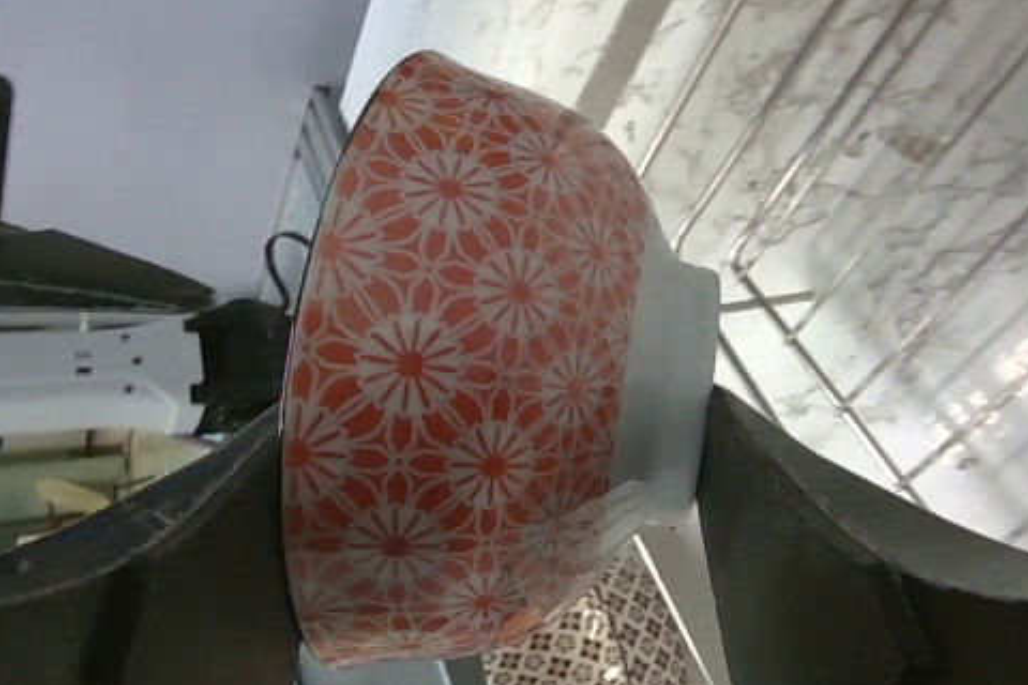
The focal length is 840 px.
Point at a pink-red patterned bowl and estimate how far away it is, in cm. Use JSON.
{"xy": [504, 360], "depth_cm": 11.1}
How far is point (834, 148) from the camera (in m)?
0.30
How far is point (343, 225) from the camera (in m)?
0.11
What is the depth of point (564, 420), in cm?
11.4
